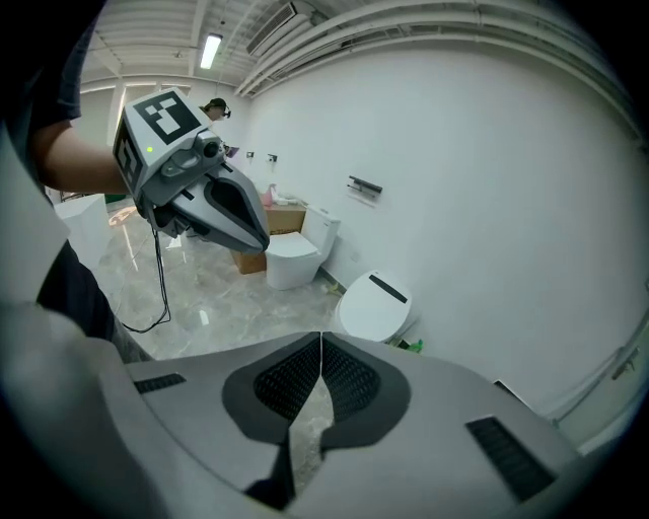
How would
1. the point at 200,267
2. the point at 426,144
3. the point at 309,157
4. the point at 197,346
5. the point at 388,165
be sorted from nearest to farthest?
1. the point at 197,346
2. the point at 426,144
3. the point at 388,165
4. the point at 200,267
5. the point at 309,157

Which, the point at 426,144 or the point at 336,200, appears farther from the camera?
the point at 336,200

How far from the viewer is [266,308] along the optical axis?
1.150m

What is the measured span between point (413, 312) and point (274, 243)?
1266mm

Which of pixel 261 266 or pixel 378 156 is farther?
pixel 261 266

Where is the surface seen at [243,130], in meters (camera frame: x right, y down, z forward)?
(-2.073, -3.319, 3.046)

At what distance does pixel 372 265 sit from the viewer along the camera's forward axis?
51.32 inches

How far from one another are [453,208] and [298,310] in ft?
4.578

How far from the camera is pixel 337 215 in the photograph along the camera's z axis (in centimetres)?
149.3

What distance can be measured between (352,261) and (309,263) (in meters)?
0.413

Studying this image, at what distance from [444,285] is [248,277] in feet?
5.378

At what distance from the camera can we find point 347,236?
1.450 meters

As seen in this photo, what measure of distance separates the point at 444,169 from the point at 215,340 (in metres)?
1.904

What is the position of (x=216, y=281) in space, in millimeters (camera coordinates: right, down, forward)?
(-943, 218, 1183)

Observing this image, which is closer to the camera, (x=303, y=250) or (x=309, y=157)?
(x=303, y=250)

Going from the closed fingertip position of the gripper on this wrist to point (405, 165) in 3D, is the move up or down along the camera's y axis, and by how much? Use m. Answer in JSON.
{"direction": "up", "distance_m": 0.744}

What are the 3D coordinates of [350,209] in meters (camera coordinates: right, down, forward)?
(0.255, -0.444, 1.378)

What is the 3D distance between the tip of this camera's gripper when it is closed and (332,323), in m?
0.917

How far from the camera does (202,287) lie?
1.075 meters

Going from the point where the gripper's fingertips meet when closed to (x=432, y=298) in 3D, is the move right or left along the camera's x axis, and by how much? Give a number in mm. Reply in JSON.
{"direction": "right", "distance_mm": 825}

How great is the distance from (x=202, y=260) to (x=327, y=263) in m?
1.326

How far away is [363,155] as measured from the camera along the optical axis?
1.185 meters

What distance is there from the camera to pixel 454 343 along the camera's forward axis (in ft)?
2.821

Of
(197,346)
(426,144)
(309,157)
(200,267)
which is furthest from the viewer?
(309,157)

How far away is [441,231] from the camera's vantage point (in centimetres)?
88.6

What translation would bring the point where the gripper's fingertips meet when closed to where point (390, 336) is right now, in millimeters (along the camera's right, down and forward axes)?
(375, 378, 627)

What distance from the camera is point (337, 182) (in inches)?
56.25
